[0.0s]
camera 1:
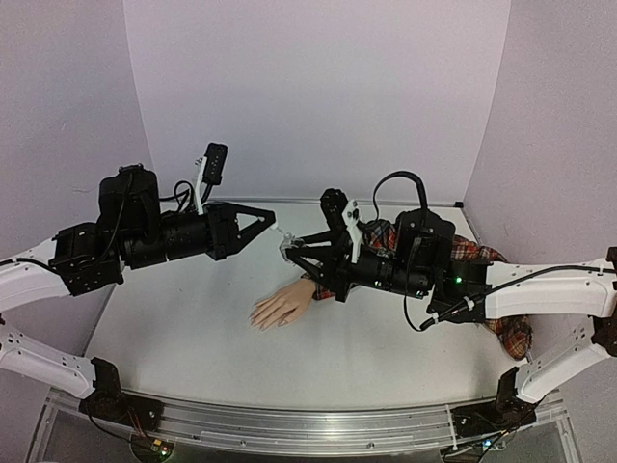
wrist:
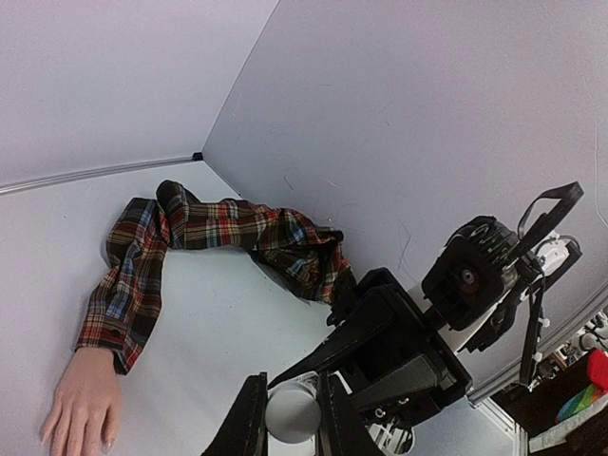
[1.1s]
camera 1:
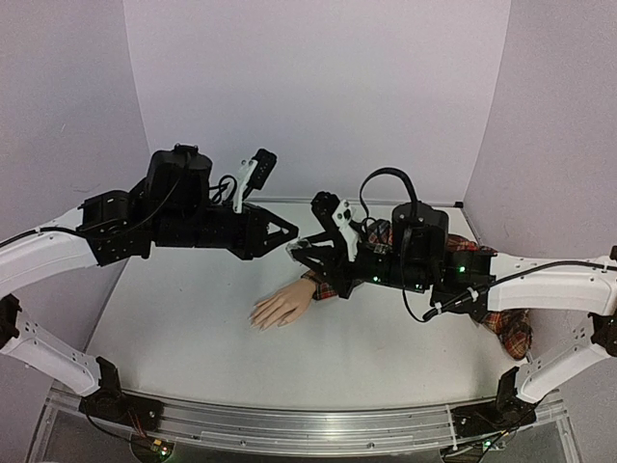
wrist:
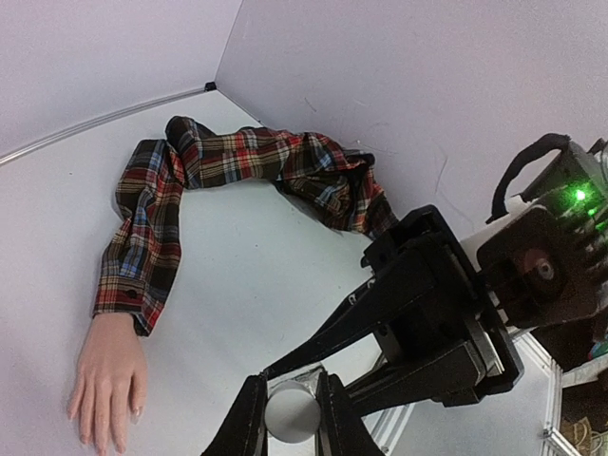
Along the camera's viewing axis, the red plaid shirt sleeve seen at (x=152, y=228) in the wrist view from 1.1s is 18.7 inches out.
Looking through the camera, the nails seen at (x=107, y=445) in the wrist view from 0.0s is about 11.1 inches away.
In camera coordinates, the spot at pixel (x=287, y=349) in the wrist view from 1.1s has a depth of 17.9 inches.
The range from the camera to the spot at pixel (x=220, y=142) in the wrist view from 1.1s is 21.8 inches.
